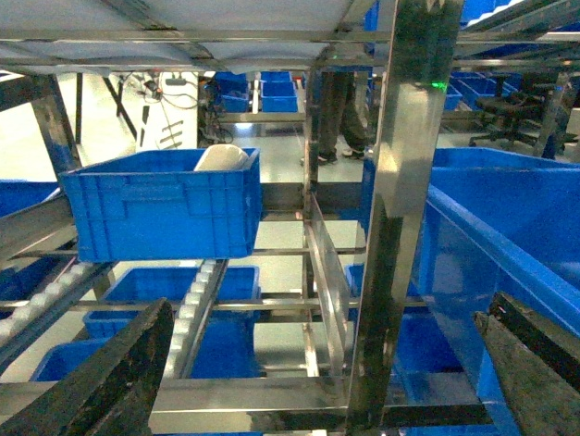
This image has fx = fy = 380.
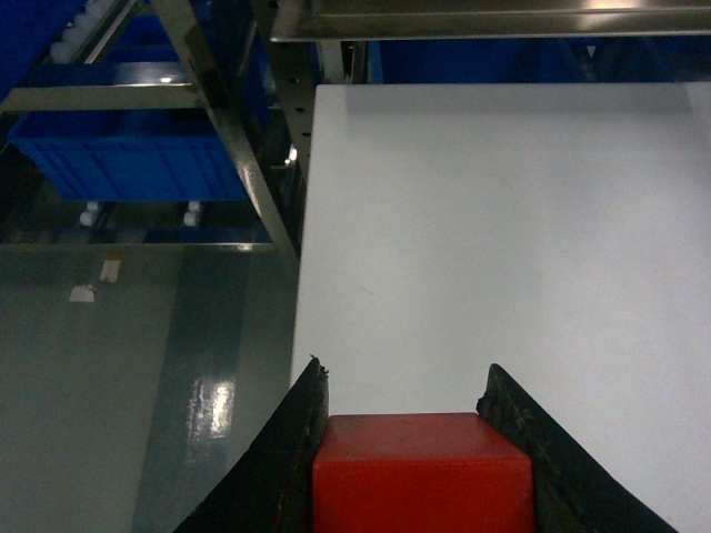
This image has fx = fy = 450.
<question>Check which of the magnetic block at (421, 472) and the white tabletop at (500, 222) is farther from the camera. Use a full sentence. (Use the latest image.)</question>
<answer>Measured from the camera, the farther of the magnetic block at (421, 472) and the white tabletop at (500, 222) is the white tabletop.</answer>
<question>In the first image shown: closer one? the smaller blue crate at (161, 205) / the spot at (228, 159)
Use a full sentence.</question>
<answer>Of the smaller blue crate at (161, 205) and the spot at (228, 159), the lower depth value goes to the smaller blue crate at (161, 205).</answer>
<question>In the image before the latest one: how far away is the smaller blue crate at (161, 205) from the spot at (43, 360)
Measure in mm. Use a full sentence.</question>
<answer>The spot at (43, 360) and the smaller blue crate at (161, 205) are 440 millimetres apart.</answer>
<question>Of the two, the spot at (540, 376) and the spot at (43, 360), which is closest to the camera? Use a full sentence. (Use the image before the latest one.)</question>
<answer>In the depth comparison of the spot at (540, 376) and the spot at (43, 360), the closer one is the spot at (540, 376).</answer>
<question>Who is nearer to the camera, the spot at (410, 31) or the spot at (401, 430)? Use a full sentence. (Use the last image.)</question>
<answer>Of the spot at (410, 31) and the spot at (401, 430), the one in front from the camera's view is the spot at (401, 430).</answer>
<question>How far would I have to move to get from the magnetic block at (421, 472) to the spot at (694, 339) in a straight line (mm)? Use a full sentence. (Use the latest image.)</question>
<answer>The real-world distance between the magnetic block at (421, 472) and the spot at (694, 339) is approximately 333 millimetres.</answer>
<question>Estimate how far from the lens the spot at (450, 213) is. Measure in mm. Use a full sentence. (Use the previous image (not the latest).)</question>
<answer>The depth of the spot at (450, 213) is 412 millimetres.</answer>
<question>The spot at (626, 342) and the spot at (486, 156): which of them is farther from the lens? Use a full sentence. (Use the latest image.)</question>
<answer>In terms of distance to the camera, between the spot at (626, 342) and the spot at (486, 156) the larger belongs to the spot at (486, 156).</answer>
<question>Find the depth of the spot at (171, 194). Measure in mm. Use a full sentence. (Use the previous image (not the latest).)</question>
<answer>The distance between the camera and the spot at (171, 194) comes out to 630 millimetres.</answer>
